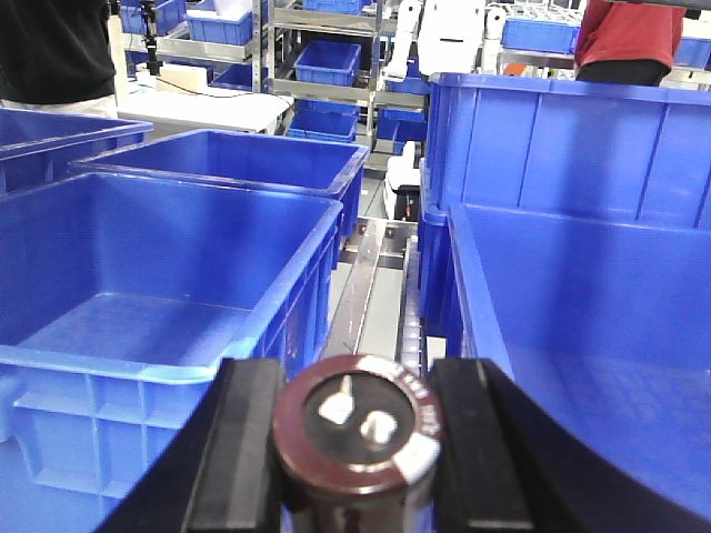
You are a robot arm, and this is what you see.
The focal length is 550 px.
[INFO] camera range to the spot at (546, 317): 64 cm
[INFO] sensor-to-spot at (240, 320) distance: 68 cm
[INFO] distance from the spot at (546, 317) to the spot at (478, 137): 22 cm
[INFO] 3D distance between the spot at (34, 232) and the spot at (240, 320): 24 cm
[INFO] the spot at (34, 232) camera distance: 57 cm
